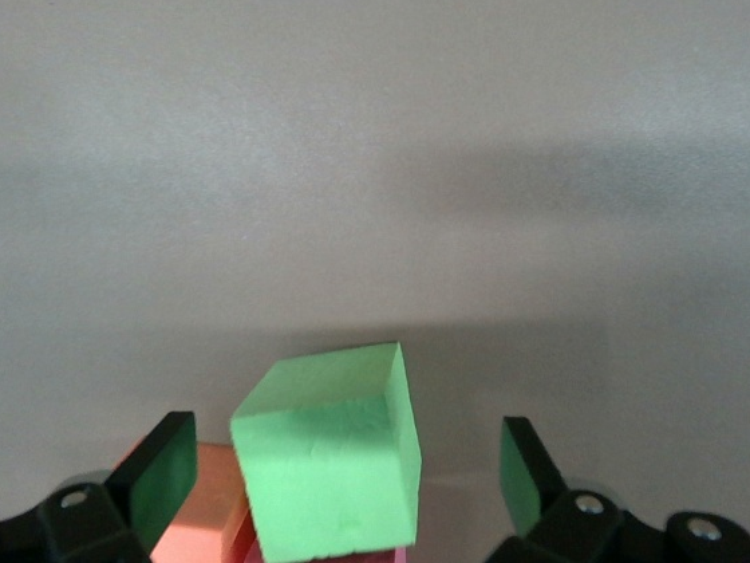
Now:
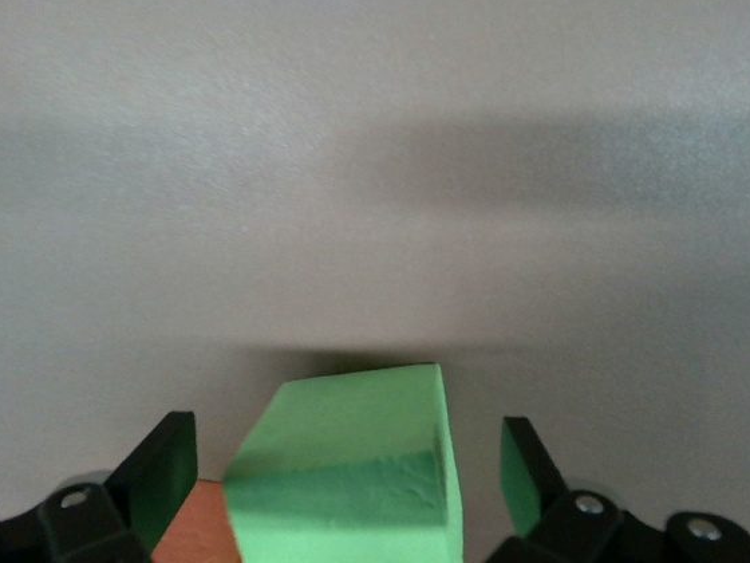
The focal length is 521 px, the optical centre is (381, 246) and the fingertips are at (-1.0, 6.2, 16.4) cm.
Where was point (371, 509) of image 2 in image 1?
[341, 440]
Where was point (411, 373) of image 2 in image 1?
[378, 349]
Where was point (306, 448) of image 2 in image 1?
[293, 400]
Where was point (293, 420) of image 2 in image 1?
[283, 385]
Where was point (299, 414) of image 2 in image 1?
[287, 381]
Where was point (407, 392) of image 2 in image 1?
[373, 362]
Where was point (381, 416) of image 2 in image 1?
[351, 377]
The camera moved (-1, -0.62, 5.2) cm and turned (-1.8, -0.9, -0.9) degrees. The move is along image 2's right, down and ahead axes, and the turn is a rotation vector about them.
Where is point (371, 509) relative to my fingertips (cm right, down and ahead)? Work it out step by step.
In image 1: (341, 440)
Lens distortion: small
Without the rotation = (341, 440) rotated by (1.8, 0.9, 0.9) degrees = (347, 421)
Parallax in y = 421 - 509 = -88 px
Pixels from centre = 421 - 246 = 175 px
Depth = (focal length · move down - pixels from centre · move ahead) / parallax = (521 · (-0.62) - 175 · 5.2) / (-88) = (-323.02 - 910) / (-88) = -1233.02 / (-88) = 14.0 cm
Right of the camera = (x - centre x) · depth / focal length = (371 - 381) · 14.0 / 521 = -0.3 cm
Down from the camera = (y - centre y) · depth / focal length = (509 - 246) · 14.0 / 521 = 7.1 cm
Offset = (right, down, depth) - fingertips = (-0.3, 7.1, 14.0) - (-1.0, 6.2, 16.4) = (0.7, 0.9, -2.4) cm
Between the fingers? yes
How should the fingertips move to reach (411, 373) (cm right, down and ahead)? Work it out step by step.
In image 1: (378, 349)
Lens distortion: small
Without the rotation = (378, 349) rotated by (1.8, 0.9, 0.9) degrees = (385, 332)
Parallax in y = 332 - 373 = -41 px
Pixels from centre = 332 - 246 = 86 px
Depth = (focal length · move down - pixels from centre · move ahead) / parallax = (521 · (-0.62) - 86 · 5.2) / (-41) = (-323.02 - 447.2) / (-41) = -770.22 / (-41) = 18.8 cm
Right of the camera = (x - centre x) · depth / focal length = (411 - 381) · 18.8 / 521 = 1.1 cm
Down from the camera = (y - centre y) · depth / focal length = (373 - 246) · 18.8 / 521 = 4.6 cm
Offset = (right, down, depth) - fingertips = (1.1, 4.6, 18.8) - (-1.0, 6.2, 16.4) = (2.1, -1.6, 2.4) cm
Between the fingers? no
